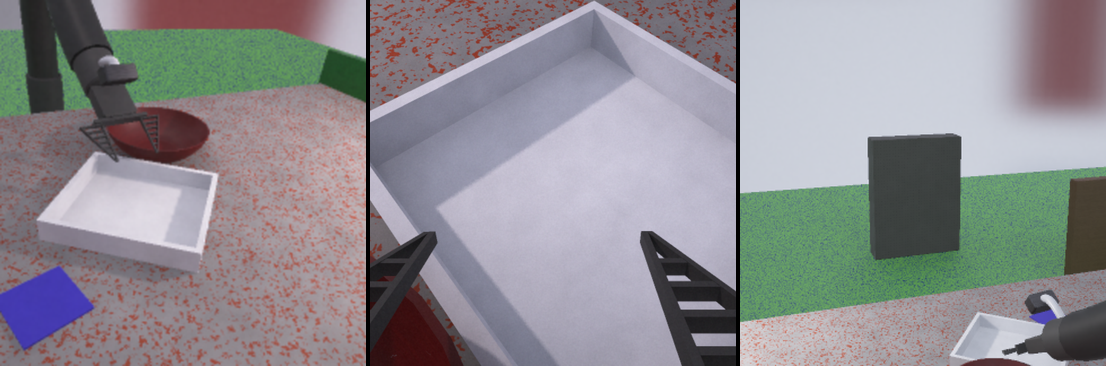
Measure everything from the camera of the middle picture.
Prompt: Checking: how far is the tray located at <580, 188> from my camera right now (inches)?
Response: approx. 7.2 in

Prompt: Estimate how far from the lens the surface at <674, 153> is. [inches]
Response: approx. 7.7 in

Prompt: In terms of distance from the camera, does the surface at <533, 64> exceed the surface at <637, 186>? Answer yes or no.
Response: yes

